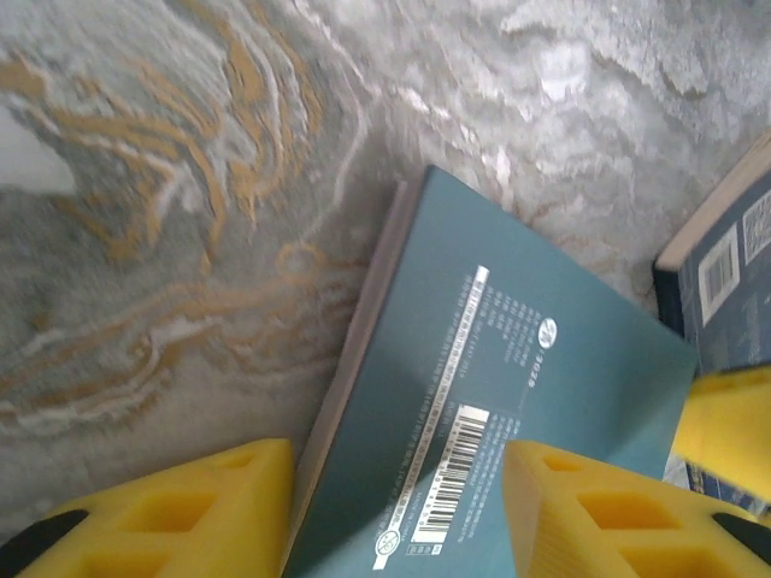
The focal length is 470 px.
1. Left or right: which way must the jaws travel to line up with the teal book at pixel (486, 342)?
Right.
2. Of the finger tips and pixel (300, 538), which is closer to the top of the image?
The finger tips.
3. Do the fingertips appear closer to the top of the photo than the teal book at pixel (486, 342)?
No.
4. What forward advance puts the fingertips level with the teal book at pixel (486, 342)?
About 1.9 cm.
